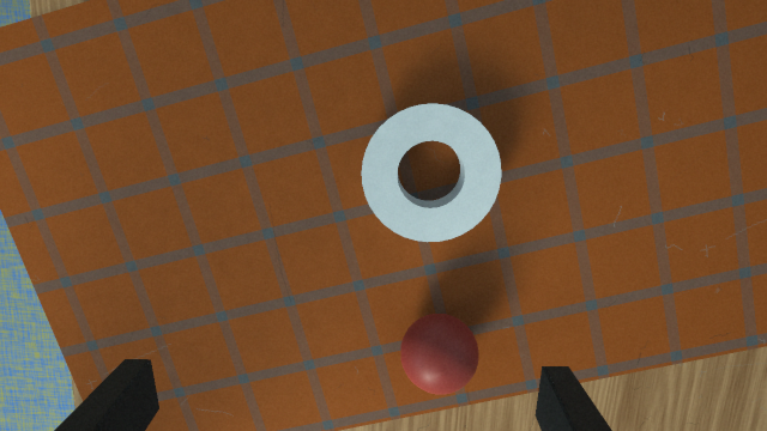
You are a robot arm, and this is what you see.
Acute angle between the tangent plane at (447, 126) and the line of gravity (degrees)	90
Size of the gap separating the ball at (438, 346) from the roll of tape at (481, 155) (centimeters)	3.9
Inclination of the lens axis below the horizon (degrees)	77
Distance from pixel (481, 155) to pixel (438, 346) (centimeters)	9.3
